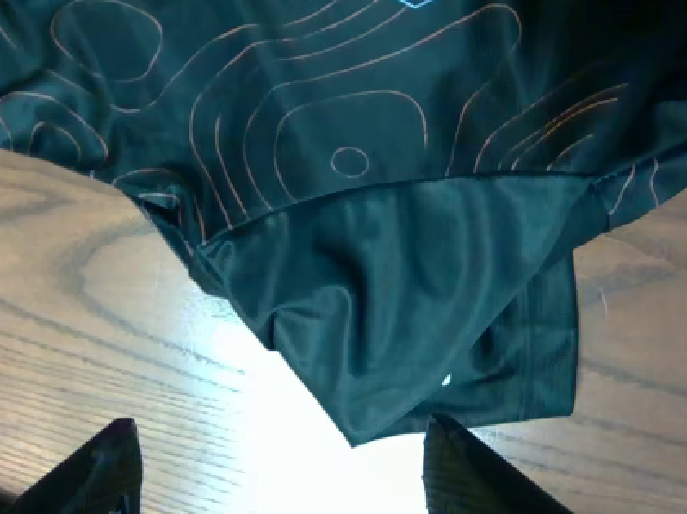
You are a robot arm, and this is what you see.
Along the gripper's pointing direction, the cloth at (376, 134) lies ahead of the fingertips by 15.3 cm.
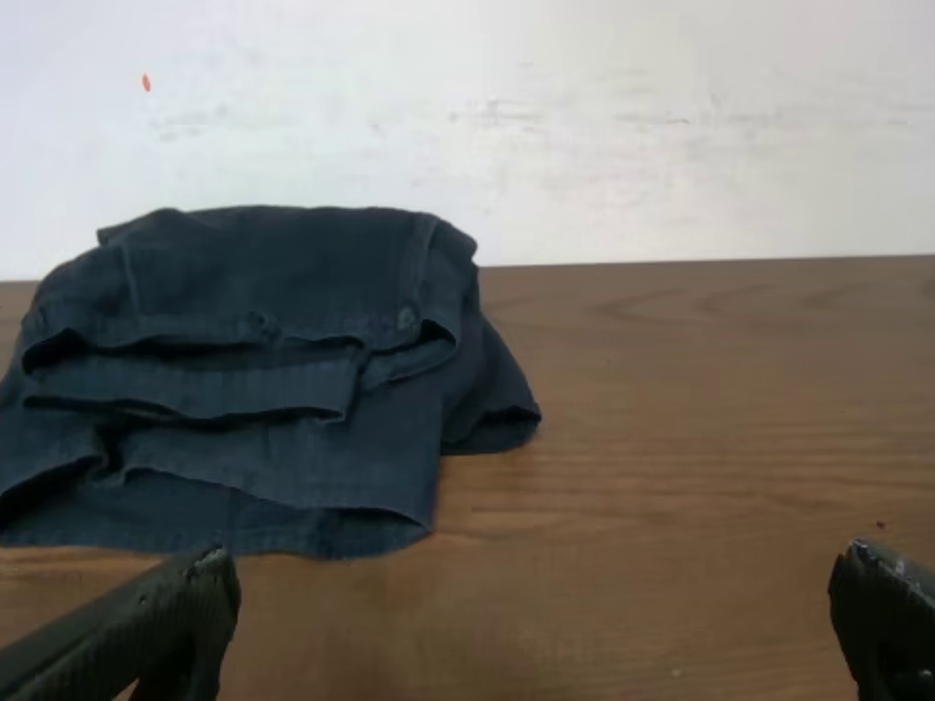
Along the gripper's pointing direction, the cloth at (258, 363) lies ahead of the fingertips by 25.2 cm.
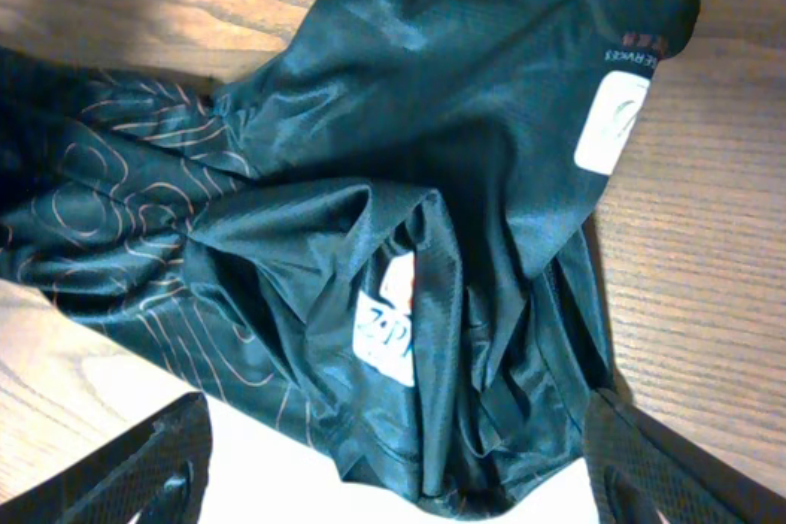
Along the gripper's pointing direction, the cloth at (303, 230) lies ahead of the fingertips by 13.0 cm.
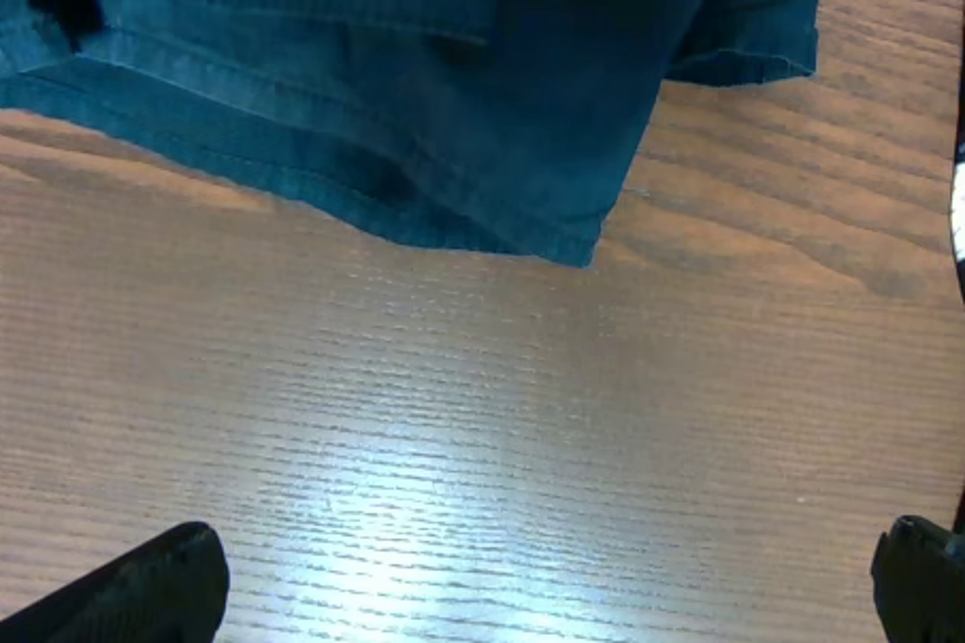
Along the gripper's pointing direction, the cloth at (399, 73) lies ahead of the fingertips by 14.8 cm.
